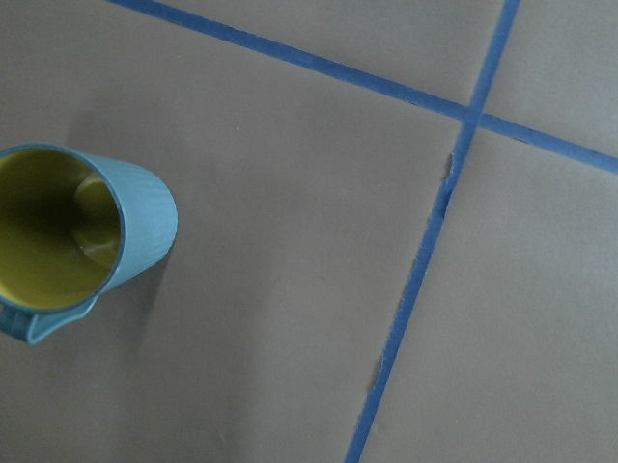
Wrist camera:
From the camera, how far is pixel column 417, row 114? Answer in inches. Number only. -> 12.0
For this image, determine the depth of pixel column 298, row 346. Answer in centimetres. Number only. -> 31.9
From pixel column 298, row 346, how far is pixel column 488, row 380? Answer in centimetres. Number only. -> 13.9
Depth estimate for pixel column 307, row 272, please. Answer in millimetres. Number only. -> 315
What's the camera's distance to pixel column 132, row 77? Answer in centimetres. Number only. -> 30.2
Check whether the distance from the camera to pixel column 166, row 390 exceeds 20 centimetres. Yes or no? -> yes
